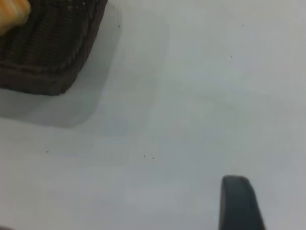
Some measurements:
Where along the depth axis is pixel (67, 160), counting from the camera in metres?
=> Approx. 0.453 m
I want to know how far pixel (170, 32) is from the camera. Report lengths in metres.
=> Approx. 0.548 m
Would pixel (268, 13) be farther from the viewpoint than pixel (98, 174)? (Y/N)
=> Y
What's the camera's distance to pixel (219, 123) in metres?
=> Approx. 0.485 m
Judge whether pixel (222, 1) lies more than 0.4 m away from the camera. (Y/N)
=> Y
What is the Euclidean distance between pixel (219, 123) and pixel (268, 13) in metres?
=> Approx. 0.195 m
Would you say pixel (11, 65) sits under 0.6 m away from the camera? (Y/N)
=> Y
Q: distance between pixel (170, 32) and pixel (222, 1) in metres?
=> Approx. 0.096 m
